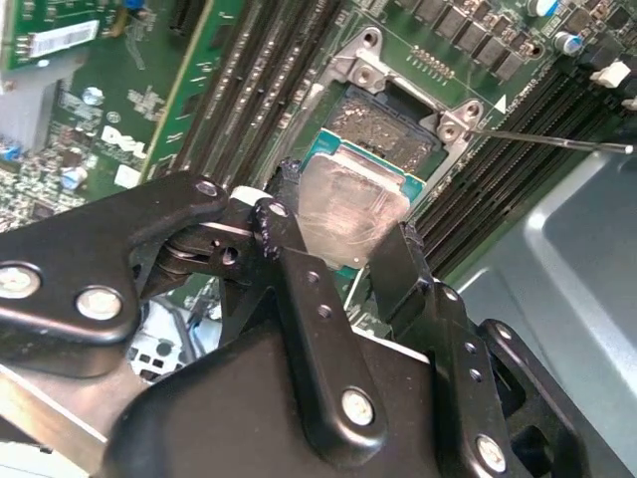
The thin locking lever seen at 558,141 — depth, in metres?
0.133 metres
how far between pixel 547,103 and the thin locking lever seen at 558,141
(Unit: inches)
2.1 inches
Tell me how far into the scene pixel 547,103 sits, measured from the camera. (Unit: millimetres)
174 millimetres
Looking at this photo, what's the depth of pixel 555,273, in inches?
7.1 inches
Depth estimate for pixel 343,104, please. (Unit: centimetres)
17.2 centimetres
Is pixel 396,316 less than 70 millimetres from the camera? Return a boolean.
false
